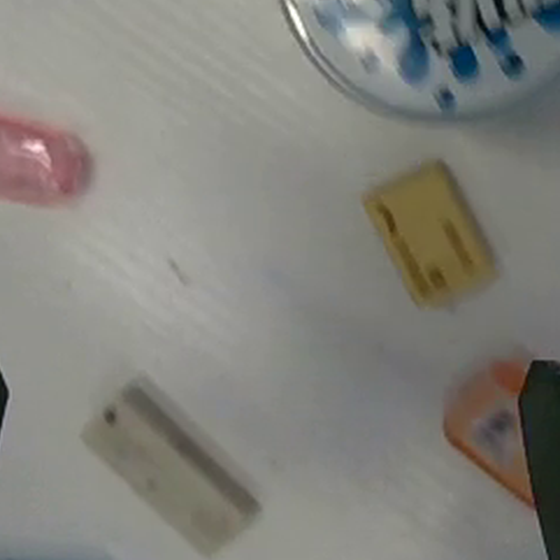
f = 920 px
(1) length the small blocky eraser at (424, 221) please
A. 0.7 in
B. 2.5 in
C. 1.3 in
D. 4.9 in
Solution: C
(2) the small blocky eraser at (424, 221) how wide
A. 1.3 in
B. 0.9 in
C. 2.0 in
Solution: B
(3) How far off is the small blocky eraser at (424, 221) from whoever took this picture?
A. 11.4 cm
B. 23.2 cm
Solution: B
